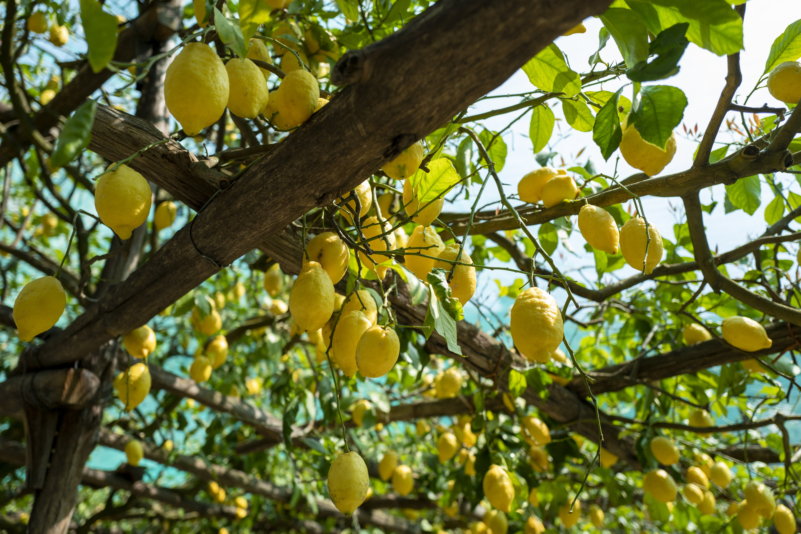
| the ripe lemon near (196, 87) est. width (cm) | 6.7 |
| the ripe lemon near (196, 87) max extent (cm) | 9.7 |
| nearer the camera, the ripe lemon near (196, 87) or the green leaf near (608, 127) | ripe lemon |
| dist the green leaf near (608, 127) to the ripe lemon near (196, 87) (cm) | 49.6 |
